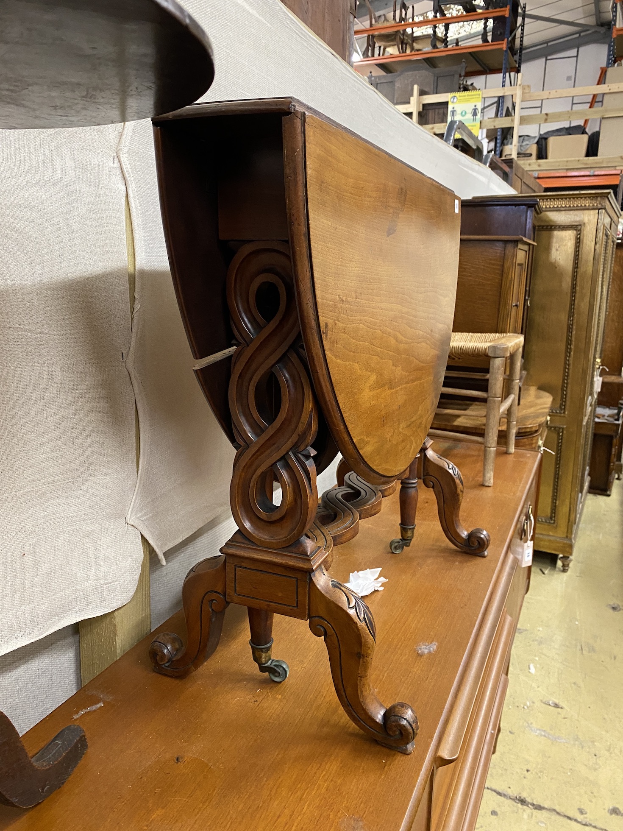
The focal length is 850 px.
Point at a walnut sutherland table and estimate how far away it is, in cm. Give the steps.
Position in the image: (305, 363)
Endpoints: (290, 99), (365, 732)
Size in pixels = √((365 - 290)² + (732 - 99)²) = 637 px
Actual size ≈ 74.0 cm
Distance = focal length × actual size / size in pixels = 850 × 74.0 / 637 = 98.7 cm
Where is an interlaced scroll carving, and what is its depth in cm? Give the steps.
Position in the image: (269, 399)
Endpoints: (259, 242), (279, 546)
Size in pixels = √((279 - 259)² + (546 - 242)²) = 305 px
Actual size ≈ 35.3 cm
Distance = focal length × actual size / size in pixels = 850 × 35.3 / 305 = 98.4 cm
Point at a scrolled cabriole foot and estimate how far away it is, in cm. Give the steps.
Position in the image: (355, 662)
Endpoints: (315, 571), (399, 752)
Size in pixels = √((399 - 315)² + (752 - 571)²) = 200 px
Actual size ≈ 23.1 cm
Distance = focal length × actual size / size in pixels = 850 × 23.1 / 200 = 98.2 cm
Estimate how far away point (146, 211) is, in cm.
110.9
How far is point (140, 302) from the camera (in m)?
1.107
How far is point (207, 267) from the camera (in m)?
1.006
